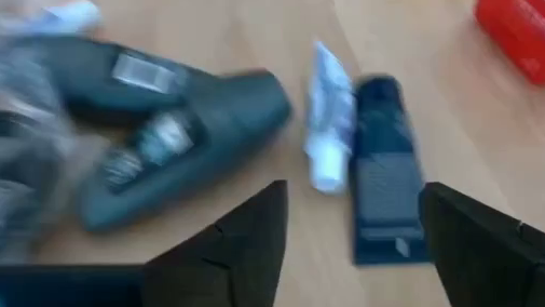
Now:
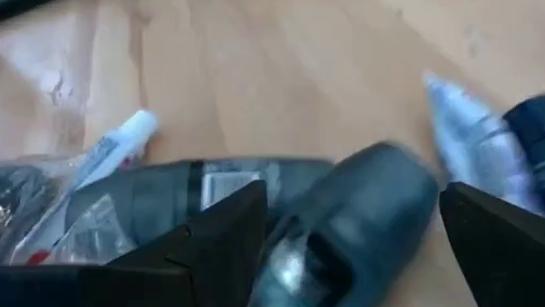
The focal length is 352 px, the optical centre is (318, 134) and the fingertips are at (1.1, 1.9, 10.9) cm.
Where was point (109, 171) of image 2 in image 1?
[60, 33]
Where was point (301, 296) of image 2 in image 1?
[170, 145]
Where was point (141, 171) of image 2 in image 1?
[82, 41]
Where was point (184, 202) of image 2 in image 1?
[104, 70]
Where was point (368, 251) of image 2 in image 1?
[229, 135]
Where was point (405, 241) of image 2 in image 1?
[256, 138]
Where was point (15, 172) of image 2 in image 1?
out of view
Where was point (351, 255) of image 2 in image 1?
[214, 131]
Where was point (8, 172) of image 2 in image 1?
out of view
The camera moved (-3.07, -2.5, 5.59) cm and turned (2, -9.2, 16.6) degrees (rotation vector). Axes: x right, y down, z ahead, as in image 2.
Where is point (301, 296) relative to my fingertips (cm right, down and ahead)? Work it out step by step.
Same point in image 1: (170, 145)
Lens distortion: small
Without the rotation = (170, 145) rotated by (-2, 9.2, -16.6) degrees = (242, 188)
Disparity in y = 188 − 296 = -108 px
Pixels from centre = 188 − 134 = 54 px
Depth = (focal length × move down − pixels from centre × move ahead) ÷ disparity = (352 × (-2.5) − 54 × 5.59) ÷ (-108) = (-880 − 301.86) ÷ (-108) = -1181.86 ÷ (-108) = 10.9 cm
Right of the camera = (x − centre x) × depth ÷ focal length = (301 − 318) × 10.9 ÷ 352 = -0.5 cm
Down from the camera = (y − centre y) × depth ÷ focal length = (296 − 134) × 10.9 ÷ 352 = 5.0 cm
Offset = (right, down, depth) − fingertips = (-0.5, 5.0, 10.9) − (1.1, 1.9, 10.9) = (-1.6, 3.1, 0.0) cm
Would closing now pinch that exact spot? no
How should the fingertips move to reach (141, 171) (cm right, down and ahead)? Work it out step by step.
Same point in image 1: (82, 41)
Lens distortion: small
Without the rotation = (82, 41) rotated by (-2, 9.2, -16.6) degrees = (144, 118)
Disparity in y = 118 − 171 = -53 px
Pixels from centre = 118 − 134 = -16 px
Depth = (focal length × move down − pixels from centre × move ahead) ÷ disparity = (352 × (-2.5) − (-16) × 5.59) ÷ (-53) = (-880 − (-89.44)) ÷ (-53) = -790.56 ÷ (-53) = 14.9 cm
Right of the camera = (x − centre x) × depth ÷ focal length = (141 − 318) × 14.9 ÷ 352 = -7.5 cm
Down from the camera = (y − centre y) × depth ÷ focal length = (171 − 134) × 14.9 ÷ 352 = 1.6 cm
Offset = (right, down, depth) − fingertips = (-7.5, 1.6, 14.9) − (1.1, 1.9, 10.9) = (-8.6, -0.3, 4.0) cm
Would closing now pinch that exact spot? no
